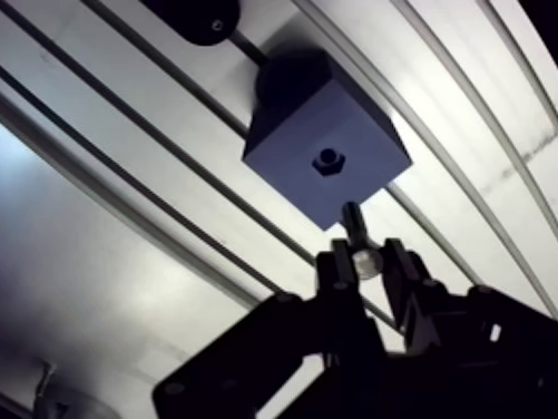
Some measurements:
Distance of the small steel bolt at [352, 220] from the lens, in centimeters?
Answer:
The camera is 19.7 cm from the small steel bolt at [352, 220].
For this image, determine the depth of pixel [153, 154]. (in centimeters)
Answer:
About 33.3 cm.
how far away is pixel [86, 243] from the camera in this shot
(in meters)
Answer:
About 0.375 m.
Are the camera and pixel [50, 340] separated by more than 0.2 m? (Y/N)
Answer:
Y
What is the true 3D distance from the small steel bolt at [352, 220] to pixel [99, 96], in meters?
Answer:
Straight line: 0.226 m.
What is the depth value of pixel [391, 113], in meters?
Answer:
Pixel [391, 113] sits about 0.308 m away.
